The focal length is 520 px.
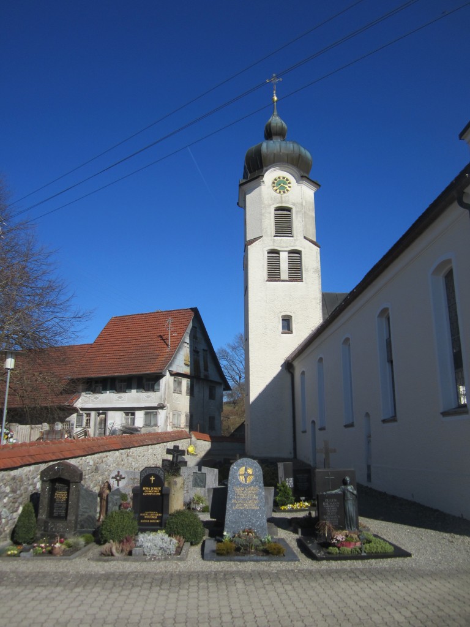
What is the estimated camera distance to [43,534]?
9219mm

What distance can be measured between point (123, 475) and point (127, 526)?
3.98 metres

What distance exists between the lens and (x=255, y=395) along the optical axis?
29.8 m

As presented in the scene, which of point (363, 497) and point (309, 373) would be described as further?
point (309, 373)

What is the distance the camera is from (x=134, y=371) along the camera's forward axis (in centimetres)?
3409

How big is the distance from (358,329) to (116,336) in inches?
967

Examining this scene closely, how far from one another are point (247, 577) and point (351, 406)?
42.0ft

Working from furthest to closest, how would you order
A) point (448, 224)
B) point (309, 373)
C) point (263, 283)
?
point (263, 283)
point (309, 373)
point (448, 224)

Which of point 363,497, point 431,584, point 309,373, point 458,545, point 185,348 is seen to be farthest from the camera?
point 185,348

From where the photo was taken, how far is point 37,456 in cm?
1030

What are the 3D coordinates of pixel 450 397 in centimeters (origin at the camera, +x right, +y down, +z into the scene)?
(469, 182, 1128)

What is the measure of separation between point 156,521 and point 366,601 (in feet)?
15.5

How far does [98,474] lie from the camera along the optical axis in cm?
1370

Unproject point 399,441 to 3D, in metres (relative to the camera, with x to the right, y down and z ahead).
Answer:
(4.41, 3.42, 13.87)

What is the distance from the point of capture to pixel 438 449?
11477 millimetres

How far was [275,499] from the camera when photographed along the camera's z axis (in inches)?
533

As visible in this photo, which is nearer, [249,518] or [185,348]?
[249,518]

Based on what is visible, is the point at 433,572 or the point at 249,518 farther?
the point at 249,518

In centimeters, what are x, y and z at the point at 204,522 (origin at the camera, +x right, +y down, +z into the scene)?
(-67, 454, 1123)

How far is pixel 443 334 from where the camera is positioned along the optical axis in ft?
37.9

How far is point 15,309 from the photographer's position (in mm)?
19938

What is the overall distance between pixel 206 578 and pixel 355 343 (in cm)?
1199

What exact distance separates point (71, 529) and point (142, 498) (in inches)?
53.2
